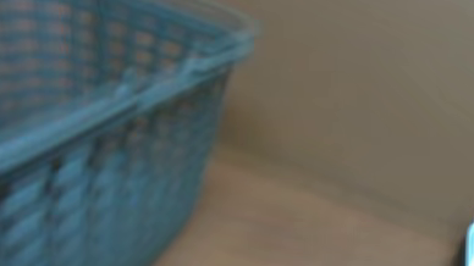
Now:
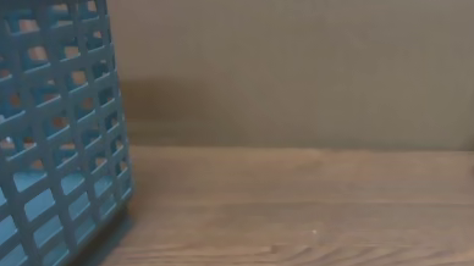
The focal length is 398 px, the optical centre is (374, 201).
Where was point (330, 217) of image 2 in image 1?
[329, 265]
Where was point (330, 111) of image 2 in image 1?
[358, 171]
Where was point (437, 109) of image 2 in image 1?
[439, 200]
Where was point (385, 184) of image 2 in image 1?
[377, 249]
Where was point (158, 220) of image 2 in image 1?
[207, 222]
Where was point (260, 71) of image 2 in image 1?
[317, 123]
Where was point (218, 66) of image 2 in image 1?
[286, 107]
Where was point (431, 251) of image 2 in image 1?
out of view
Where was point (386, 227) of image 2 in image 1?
out of view
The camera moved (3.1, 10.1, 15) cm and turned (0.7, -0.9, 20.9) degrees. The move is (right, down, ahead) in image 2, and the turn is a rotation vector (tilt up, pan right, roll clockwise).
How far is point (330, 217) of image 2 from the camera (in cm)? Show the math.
In image 1: (329, 265)
Lens distortion: small
Without the rotation = (329, 265) rotated by (-0.7, 0.9, -20.9) degrees = (362, 281)
Parallax in y = 281 - 217 = 64 px
Pixels from centre = 281 - 201 = 80 px
Depth = (focal length · move down - pixels from centre · move ahead) / parallax = (398 · 10.1 - 80 · 15) / 64 = (4019.8 - 1200) / 64 = 2819.8 / 64 = 44.1 cm
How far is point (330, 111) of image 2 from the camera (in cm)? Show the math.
In image 1: (358, 171)
Lens distortion: small
Without the rotation = (358, 171) rotated by (-0.7, 0.9, -20.9) degrees = (355, 182)
Parallax in y = 182 - 111 = 71 px
Pixels from centre = 182 - 201 = -19 px
Depth = (focal length · move down - pixels from centre · move ahead) / parallax = (398 · 10.1 - (-19) · 15) / 71 = (4019.8 - (-285)) / 71 = 4304.8 / 71 = 60.6 cm
